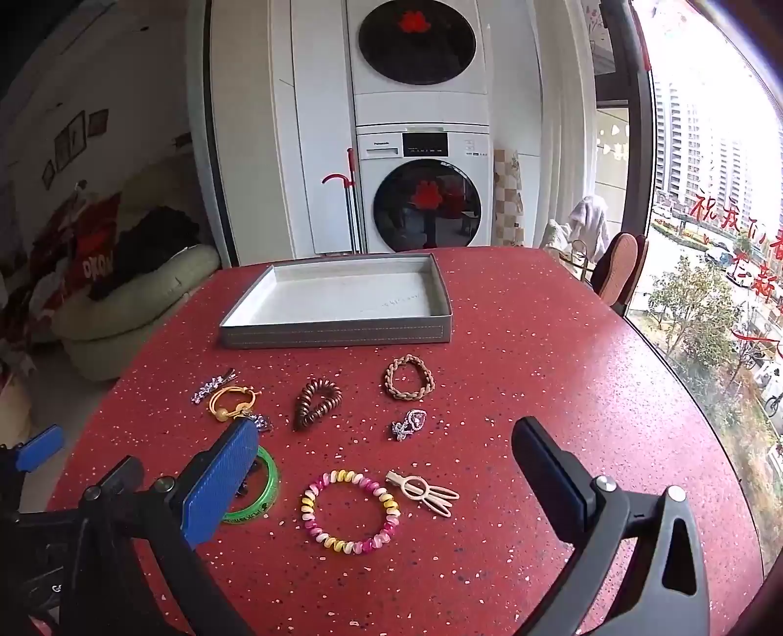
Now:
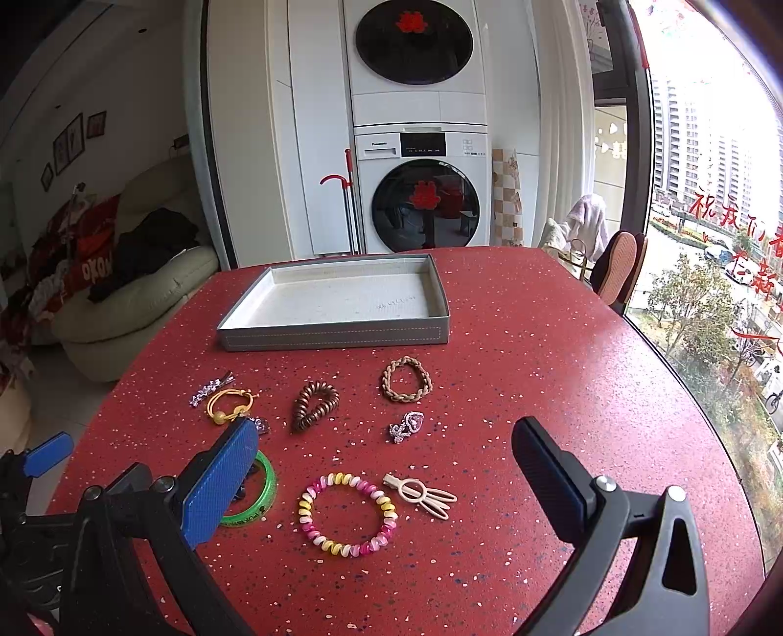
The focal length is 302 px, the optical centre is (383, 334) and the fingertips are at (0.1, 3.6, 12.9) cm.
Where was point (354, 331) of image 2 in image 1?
[356, 329]
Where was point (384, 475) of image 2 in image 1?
[387, 473]
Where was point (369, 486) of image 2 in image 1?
[372, 483]
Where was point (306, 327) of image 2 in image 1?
[308, 325]
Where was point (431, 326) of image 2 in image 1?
[433, 324]
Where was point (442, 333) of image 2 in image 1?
[444, 332]
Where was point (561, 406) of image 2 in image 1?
[562, 405]
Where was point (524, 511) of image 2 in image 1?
[526, 508]
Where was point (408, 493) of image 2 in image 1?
[410, 490]
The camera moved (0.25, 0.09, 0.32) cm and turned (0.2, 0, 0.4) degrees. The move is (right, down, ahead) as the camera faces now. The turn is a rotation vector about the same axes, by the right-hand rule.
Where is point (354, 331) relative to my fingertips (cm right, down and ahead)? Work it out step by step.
In image 1: (356, 329)
Lens distortion: small
Without the rotation = (356, 329) rotated by (-0.2, 0, -0.4) degrees = (356, 330)
Shift in x = 356 - 354 = 2 px, too small to triangulate
Depth ≈ 33.9 cm
Right of the camera = (x - centre x) × depth / focal length = (354 - 383) × 33.9 / 302 = -3.3 cm
Down from the camera = (y - centre y) × depth / focal length = (331 - 334) × 33.9 / 302 = -0.3 cm
From the fingertips = (right, down, depth) - fingertips = (-3.3, -0.3, 33.9) - (0.1, 3.6, 12.9) = (-3.4, -3.9, 21.0) cm
Would closing now pinch that exact spot? no
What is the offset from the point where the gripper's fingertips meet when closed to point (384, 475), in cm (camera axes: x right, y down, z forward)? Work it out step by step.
In image 1: (387, 473)
Lens distortion: small
Without the rotation = (387, 473) rotated by (-0.2, 0, -0.4) degrees = (388, 474)
Shift in x = 388 - 384 = 4 px, too small to triangulate
Depth ≈ 21.2 cm
Right of the camera ≈ 0.1 cm
Down from the camera ≈ 10.8 cm
From the fingertips = (right, down, depth) - fingertips = (0.1, 10.8, 21.2) - (0.1, 3.6, 12.9) = (0.0, 7.2, 8.3) cm
Would closing now pinch that exact spot? no
